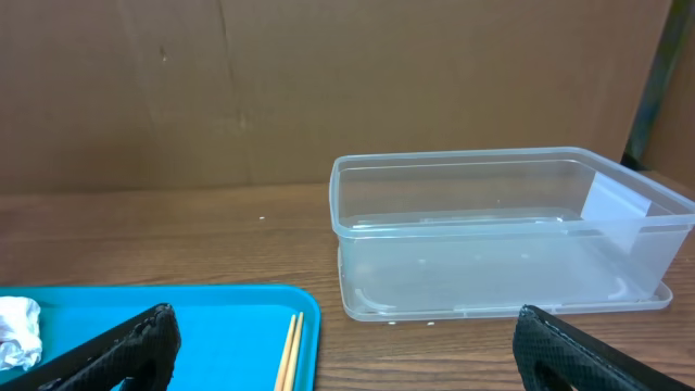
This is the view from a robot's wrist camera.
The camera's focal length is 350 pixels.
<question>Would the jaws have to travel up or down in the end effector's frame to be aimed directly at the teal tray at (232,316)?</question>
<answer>down</answer>
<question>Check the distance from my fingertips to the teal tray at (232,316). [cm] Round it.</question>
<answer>29</answer>
